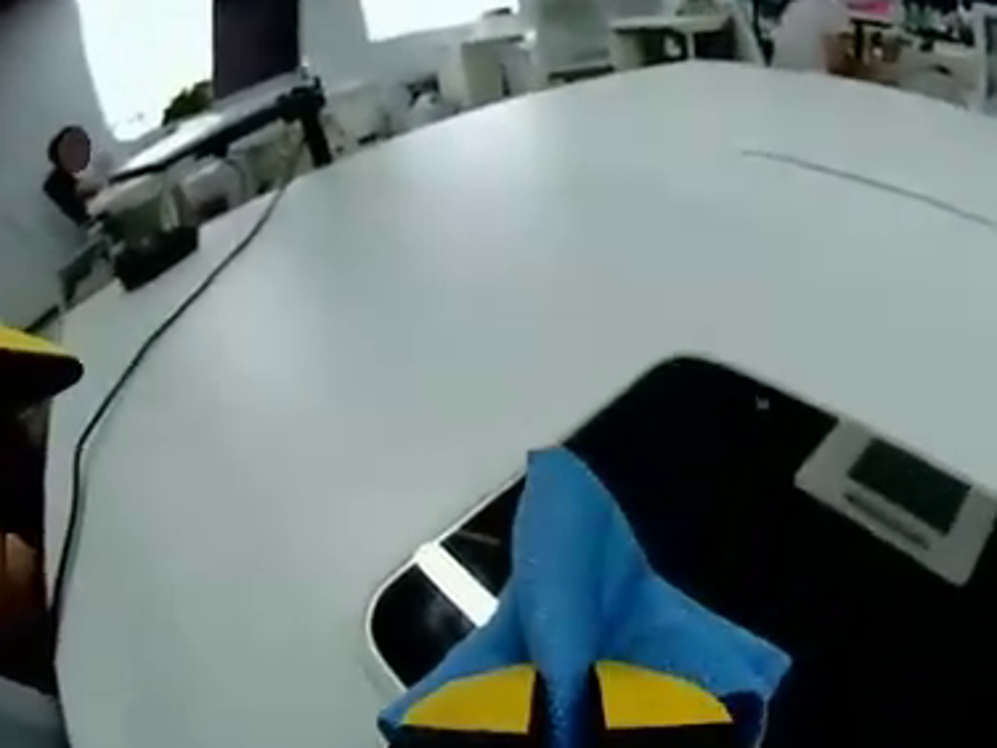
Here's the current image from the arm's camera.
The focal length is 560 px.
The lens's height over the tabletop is 13.7 cm.
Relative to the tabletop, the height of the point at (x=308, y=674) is 0.0 cm.
